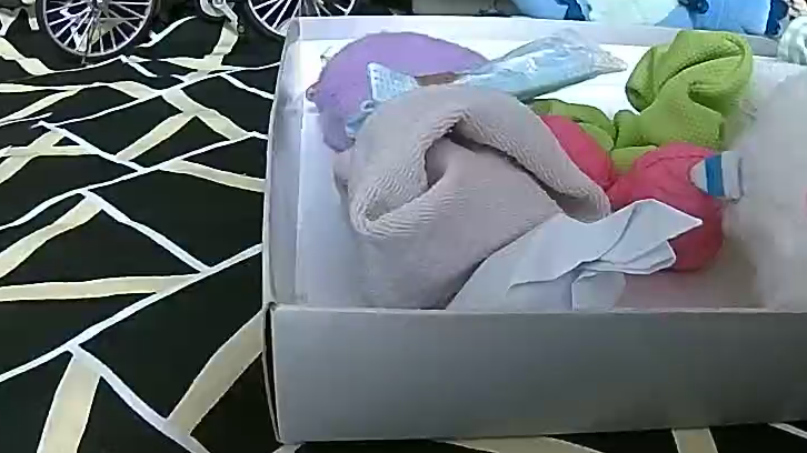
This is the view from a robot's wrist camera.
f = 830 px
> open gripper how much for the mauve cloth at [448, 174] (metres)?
I'd put it at 0.042 meters.
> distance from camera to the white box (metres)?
Roughly 0.171 meters.
